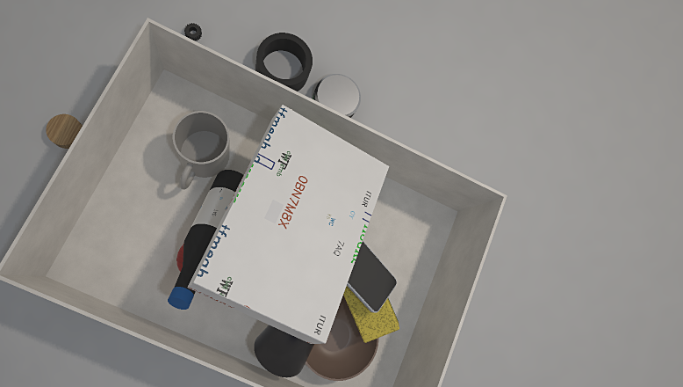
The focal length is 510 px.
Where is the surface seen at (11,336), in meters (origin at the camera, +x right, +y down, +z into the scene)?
(-0.503, 0.217, 0.767)

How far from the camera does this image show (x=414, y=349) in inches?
33.62

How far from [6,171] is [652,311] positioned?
3.935 ft

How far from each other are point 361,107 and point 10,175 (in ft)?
1.974

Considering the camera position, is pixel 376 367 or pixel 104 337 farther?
pixel 376 367

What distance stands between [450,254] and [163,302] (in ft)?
1.610

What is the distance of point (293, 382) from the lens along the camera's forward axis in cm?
83.9

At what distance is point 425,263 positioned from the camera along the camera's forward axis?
92.2cm

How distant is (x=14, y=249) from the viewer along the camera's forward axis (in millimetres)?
640

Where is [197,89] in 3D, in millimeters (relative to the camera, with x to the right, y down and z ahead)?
(-255, -184, 889)

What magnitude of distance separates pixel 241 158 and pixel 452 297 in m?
0.425

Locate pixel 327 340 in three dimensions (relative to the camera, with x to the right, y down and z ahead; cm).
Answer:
(-2.3, 24.9, 85.8)

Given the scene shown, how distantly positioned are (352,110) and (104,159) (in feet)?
1.389

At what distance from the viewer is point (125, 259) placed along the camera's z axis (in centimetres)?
81.7

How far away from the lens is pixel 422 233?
0.931m

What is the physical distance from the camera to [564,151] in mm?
1028

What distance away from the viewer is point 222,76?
80.5cm

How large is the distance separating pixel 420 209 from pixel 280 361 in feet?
1.244

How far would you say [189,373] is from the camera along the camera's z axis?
81.1cm
